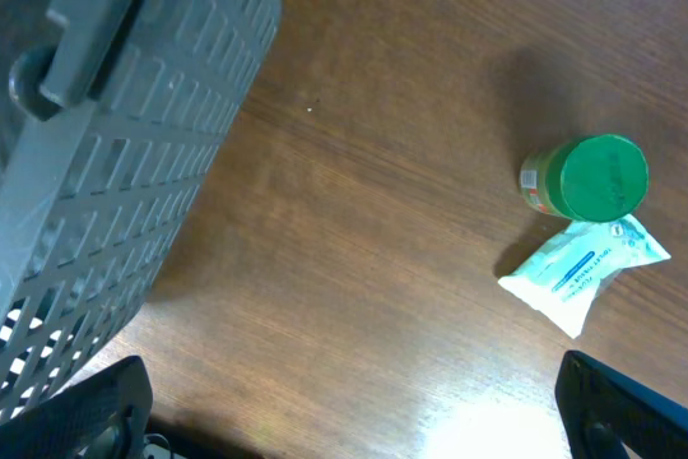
Input: If I want the fingers aimed exactly at the grey slotted basket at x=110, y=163, how do I shift them without going forward? Roughly is fine.
Output: Getting the TCP in line with the grey slotted basket takes 109 millimetres left and 19 millimetres up.
Input: If the gripper were to line up with the small packet, would it shift left or right?
Output: Relative to my fingers, the small packet is on my right.
Input: Does the barcode at x=526, y=174 lie closer than 600 millimetres to the tips of the claw? True or false?
Output: true
Input: Measure the sideways offset of the green-lidded jar from the jaws. Roughly is fine.
Output: Compared with the fingertips, the green-lidded jar sits off to the side by 167 millimetres right.
